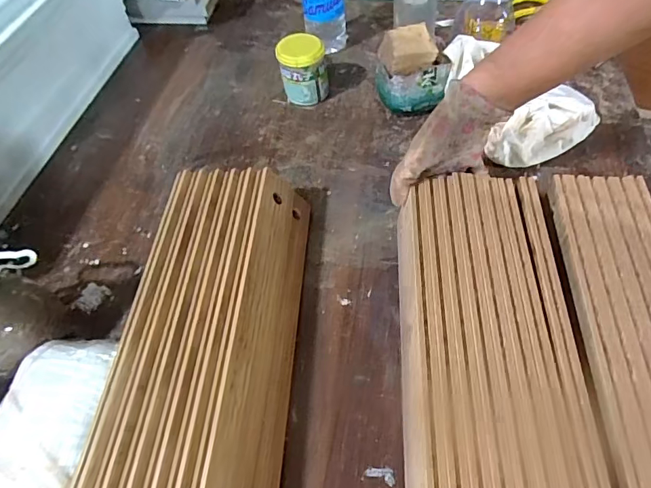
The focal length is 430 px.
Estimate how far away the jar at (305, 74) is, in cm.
61.3
